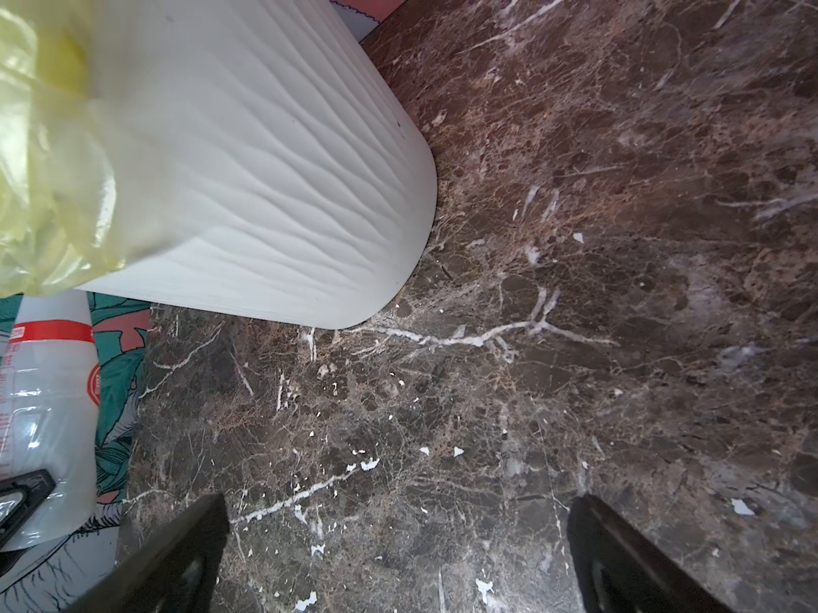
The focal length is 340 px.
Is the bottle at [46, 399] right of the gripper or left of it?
It's left for the bottle at [46, 399].
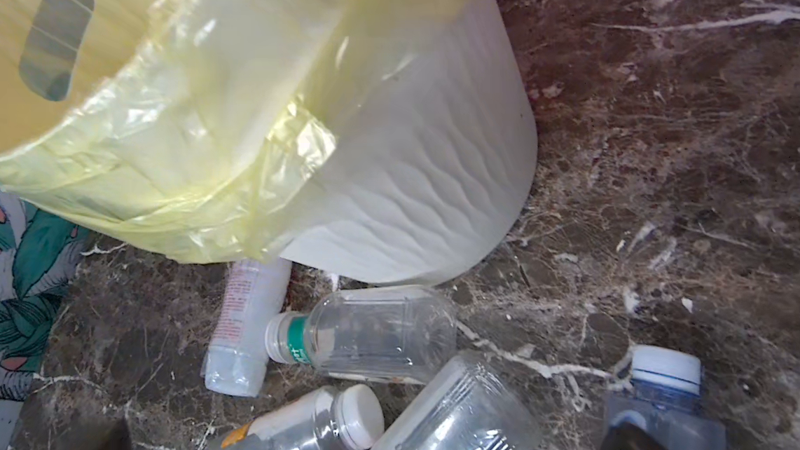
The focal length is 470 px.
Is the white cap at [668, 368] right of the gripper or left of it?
It's right for the white cap at [668, 368].
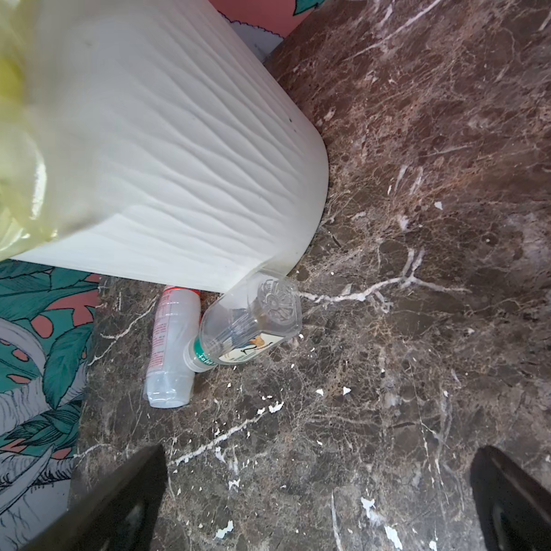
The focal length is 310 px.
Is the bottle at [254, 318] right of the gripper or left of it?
It's left for the bottle at [254, 318].
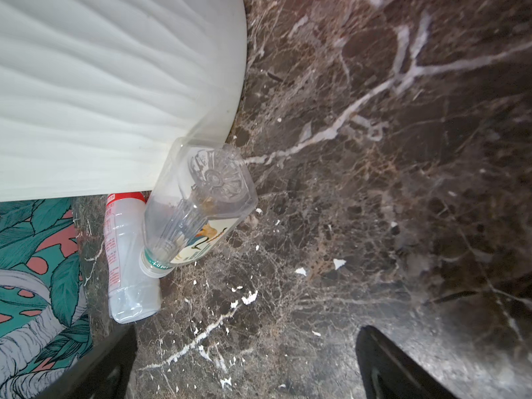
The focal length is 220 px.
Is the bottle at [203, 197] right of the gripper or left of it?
It's left for the bottle at [203, 197].
